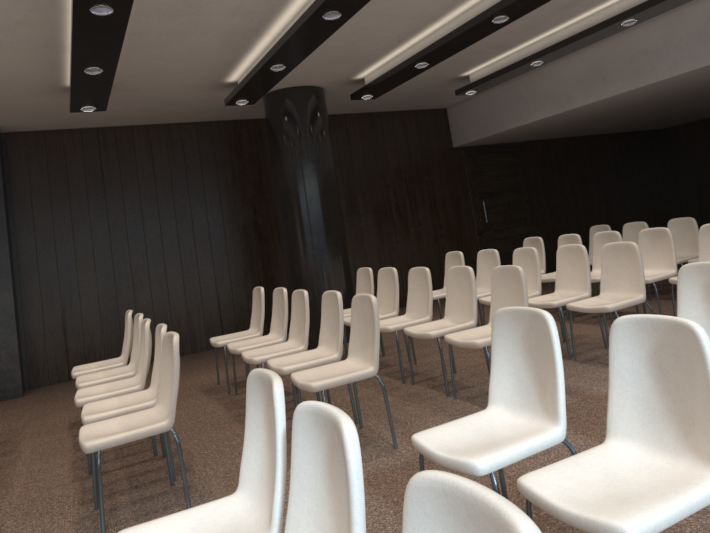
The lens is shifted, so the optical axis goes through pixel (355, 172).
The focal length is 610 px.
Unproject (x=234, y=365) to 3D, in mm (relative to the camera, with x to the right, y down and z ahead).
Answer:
(-1101, 1754, 5531)

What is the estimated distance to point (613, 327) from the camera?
2.12 meters

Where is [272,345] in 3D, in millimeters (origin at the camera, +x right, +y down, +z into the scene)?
(-691, 1439, 5067)

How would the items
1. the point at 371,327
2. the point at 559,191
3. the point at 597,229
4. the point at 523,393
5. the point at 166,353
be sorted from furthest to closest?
the point at 559,191 → the point at 597,229 → the point at 371,327 → the point at 166,353 → the point at 523,393

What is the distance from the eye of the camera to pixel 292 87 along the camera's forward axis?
745 cm

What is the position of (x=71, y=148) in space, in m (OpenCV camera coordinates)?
(-3.67, -0.32, 7.88)

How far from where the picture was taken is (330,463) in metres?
1.52

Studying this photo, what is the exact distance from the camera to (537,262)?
5863mm

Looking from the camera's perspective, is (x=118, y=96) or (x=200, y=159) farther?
(x=200, y=159)

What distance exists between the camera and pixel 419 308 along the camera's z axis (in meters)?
5.54

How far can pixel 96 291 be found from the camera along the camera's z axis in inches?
305

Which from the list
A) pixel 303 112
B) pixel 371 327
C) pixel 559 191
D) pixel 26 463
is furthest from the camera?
pixel 559 191

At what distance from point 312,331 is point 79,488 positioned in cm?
365

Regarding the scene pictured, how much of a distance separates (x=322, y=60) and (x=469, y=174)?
4.78 metres

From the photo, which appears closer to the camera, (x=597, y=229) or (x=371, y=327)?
(x=371, y=327)

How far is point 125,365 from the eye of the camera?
5.29m

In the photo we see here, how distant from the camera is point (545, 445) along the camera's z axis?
2.22 meters

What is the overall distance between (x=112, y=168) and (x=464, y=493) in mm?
7882

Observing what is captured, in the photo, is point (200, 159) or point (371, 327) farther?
point (200, 159)

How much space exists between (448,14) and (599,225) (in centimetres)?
416

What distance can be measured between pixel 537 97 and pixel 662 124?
190 inches

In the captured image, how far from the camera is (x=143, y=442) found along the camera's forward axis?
14.8ft

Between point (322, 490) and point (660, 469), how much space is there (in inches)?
42.7
